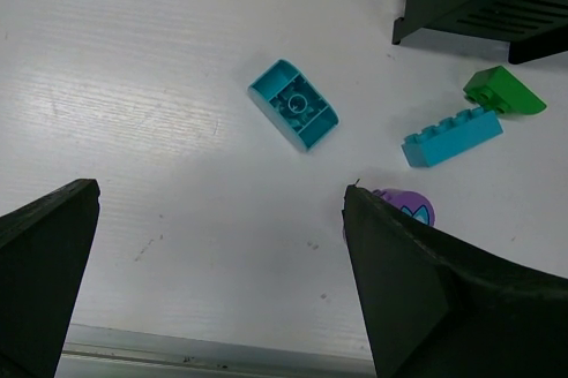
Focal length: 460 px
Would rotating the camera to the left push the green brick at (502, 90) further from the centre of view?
Yes
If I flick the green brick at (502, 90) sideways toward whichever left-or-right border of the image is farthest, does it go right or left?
Left
